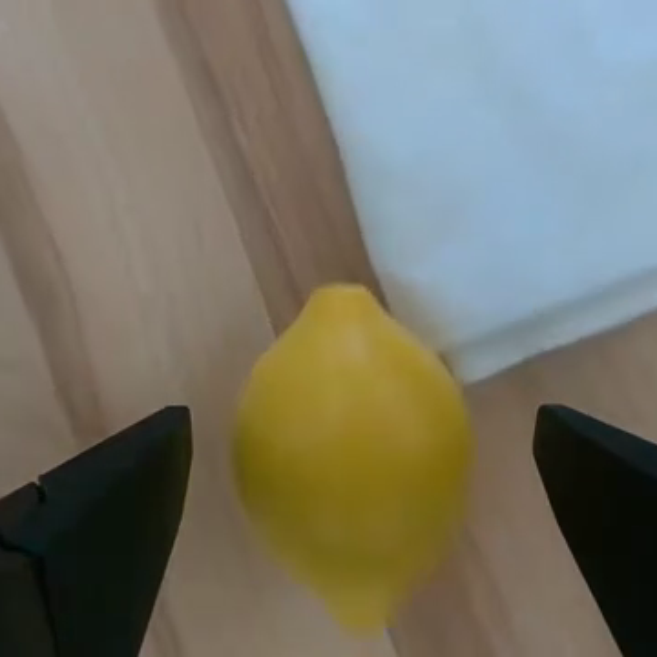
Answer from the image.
Distance, please: fingertips to the yellow lemon at (353, 440). No need to be exact. Say it as you would aloud. Answer: six millimetres
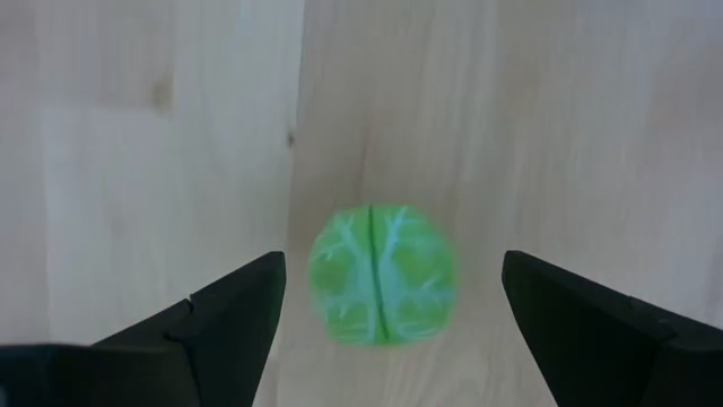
Distance, please: fingertips to the green ball at (382, 265). No need to be exact. Say it as you would aloud. Answer: ten millimetres
